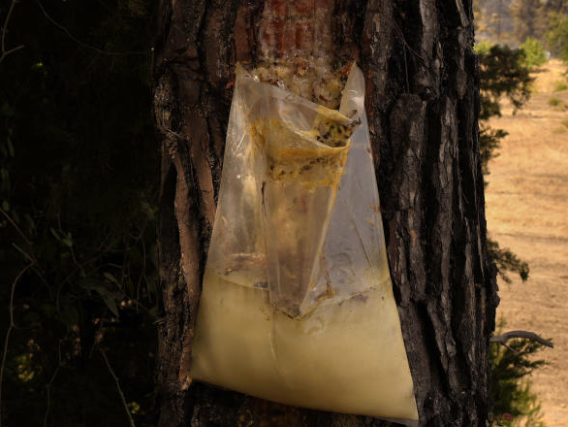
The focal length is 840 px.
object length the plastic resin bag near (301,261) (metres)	0.251
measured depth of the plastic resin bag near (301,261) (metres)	0.649
